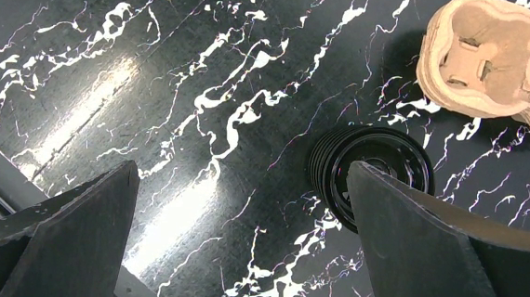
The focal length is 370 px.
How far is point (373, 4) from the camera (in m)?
0.396
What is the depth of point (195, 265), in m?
0.373
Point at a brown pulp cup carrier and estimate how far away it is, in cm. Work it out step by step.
Position in the image: (479, 62)
Edge pixels: (473, 116), (505, 0)
Size in pixels = sqrt((505 - 473)**2 + (116 - 0)**2) = 120 px
True size ~ 11.0 cm
Depth = focal length * true size / size in pixels = 370 * 11.0 / 120 = 33.9 cm
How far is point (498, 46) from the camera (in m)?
0.365
